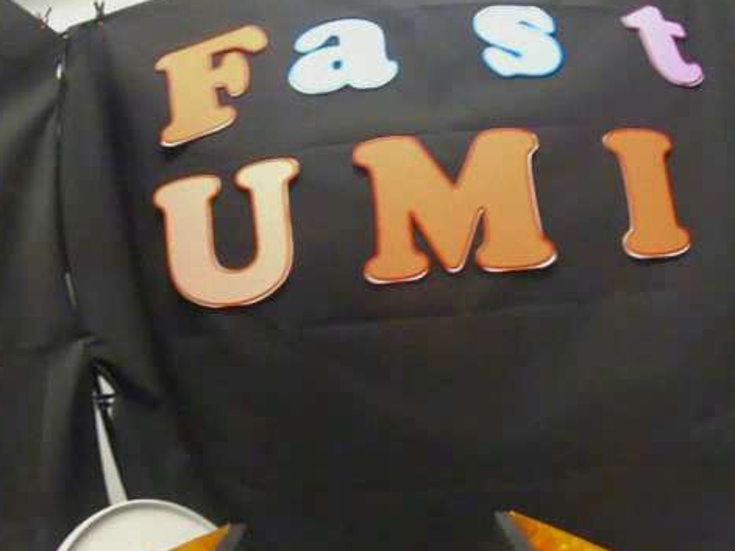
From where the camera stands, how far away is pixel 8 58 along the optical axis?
40.66 inches

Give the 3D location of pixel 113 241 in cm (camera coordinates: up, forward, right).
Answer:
(11.7, 122.3, -66.2)

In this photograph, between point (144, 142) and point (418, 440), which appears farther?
point (144, 142)

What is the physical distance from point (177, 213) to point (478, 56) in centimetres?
87.1

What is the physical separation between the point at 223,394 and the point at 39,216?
0.72 meters

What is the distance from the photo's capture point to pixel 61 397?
1.05 metres

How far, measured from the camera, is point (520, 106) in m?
1.12

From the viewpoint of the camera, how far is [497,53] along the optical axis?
1167 millimetres

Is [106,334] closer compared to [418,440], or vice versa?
[418,440]

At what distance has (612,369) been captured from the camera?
0.99 meters

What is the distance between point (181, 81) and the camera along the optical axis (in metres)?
1.26

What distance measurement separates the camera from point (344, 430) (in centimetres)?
108.3

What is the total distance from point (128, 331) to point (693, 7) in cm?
202.3

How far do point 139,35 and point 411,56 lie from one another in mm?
864

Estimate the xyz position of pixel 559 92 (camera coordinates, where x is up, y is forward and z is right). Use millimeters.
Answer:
(523, 1122, 464)

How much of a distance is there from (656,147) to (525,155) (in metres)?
0.34

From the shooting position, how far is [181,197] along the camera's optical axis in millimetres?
1194

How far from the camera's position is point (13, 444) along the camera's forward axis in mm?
852

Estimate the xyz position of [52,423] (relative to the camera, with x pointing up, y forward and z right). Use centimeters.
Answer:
(-37.8, 98.9, -74.3)

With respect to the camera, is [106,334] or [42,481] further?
[106,334]

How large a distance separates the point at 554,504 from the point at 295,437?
0.62 m
